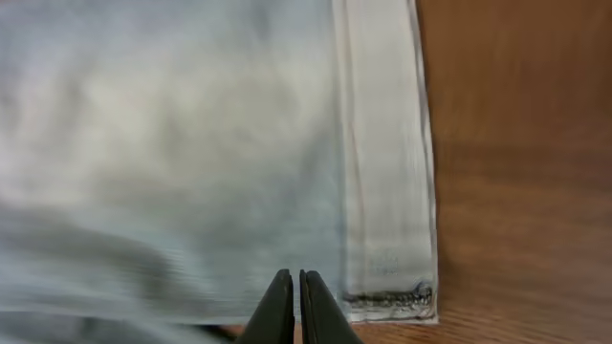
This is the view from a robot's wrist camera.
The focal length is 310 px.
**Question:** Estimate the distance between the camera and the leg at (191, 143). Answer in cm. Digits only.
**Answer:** 15.9

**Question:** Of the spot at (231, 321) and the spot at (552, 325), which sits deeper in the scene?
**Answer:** spot at (231, 321)

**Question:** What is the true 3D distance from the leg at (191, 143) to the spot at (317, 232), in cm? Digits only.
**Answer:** 7.9

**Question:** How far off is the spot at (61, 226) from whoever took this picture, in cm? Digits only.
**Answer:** 17.2

